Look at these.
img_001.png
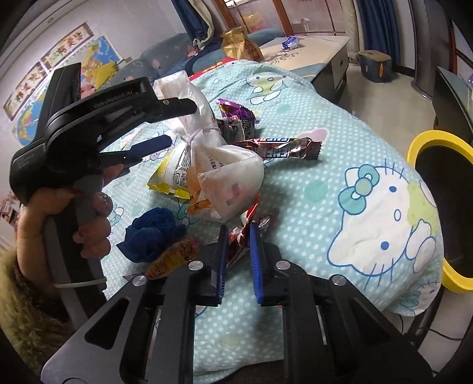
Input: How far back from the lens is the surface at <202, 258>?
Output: 0.086 m
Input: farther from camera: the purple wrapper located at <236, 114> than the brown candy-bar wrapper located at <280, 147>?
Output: yes
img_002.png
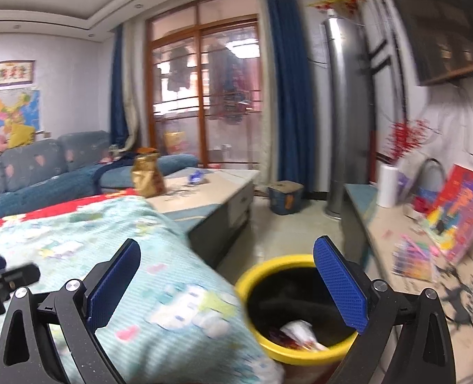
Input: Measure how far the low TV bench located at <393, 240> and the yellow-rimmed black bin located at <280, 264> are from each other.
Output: 0.473 m
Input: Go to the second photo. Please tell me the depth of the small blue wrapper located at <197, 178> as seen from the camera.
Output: 1.437 m
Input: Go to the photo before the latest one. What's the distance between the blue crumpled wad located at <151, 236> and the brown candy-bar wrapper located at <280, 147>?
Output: 0.138 m
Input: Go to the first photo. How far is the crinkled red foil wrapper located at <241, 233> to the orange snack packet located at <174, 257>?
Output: 0.073 m
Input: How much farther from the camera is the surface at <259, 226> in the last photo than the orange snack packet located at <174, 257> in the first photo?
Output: 1.590 m
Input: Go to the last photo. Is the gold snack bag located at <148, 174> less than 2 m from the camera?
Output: yes
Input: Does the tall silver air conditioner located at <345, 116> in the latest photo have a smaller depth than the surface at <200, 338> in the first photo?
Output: no
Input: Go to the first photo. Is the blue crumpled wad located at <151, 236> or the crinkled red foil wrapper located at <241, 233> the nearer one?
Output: the crinkled red foil wrapper
